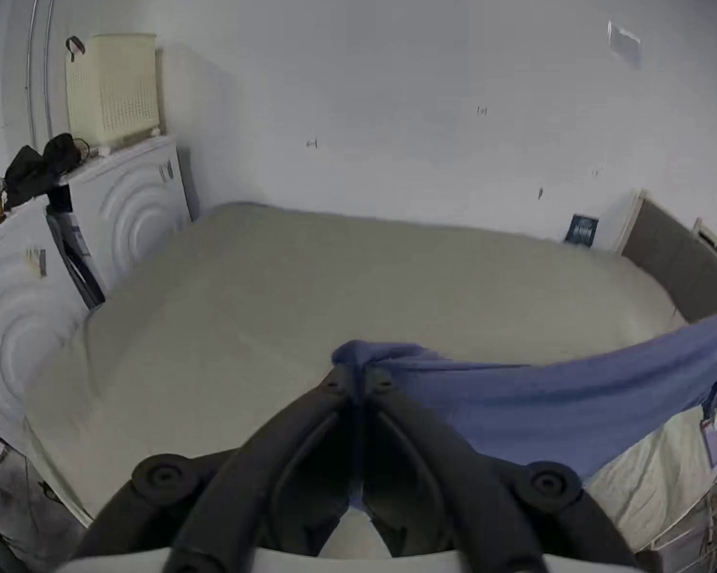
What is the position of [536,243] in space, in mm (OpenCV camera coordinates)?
(742, -163, 969)

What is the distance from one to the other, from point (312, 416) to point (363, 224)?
964 millimetres

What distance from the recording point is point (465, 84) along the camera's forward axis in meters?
0.737

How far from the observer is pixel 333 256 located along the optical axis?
2.660 feet

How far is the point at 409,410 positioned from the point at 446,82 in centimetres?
104.6

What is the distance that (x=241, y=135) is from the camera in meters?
0.956

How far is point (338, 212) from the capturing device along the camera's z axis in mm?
1110

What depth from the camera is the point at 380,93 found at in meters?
0.806

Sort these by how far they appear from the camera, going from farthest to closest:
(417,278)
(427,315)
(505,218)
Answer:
1. (505,218)
2. (417,278)
3. (427,315)

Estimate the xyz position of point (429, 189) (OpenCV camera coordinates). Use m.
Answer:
(0.281, -0.379, 1.009)

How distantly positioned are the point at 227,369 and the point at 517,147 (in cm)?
116.8

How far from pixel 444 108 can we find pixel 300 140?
56.6cm

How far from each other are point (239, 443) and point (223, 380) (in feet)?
0.432

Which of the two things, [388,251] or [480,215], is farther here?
[480,215]

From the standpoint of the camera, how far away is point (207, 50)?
718 millimetres

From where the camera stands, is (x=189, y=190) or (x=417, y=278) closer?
(x=417, y=278)

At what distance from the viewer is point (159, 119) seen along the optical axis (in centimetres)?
87.6

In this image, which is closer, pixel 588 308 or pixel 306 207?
pixel 588 308

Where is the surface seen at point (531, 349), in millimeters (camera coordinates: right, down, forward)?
(396, 156, 541)

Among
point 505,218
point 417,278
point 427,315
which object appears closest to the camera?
point 427,315

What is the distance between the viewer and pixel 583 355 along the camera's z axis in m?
0.515

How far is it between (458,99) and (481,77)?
0.126 meters

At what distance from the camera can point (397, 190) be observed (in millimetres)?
1030
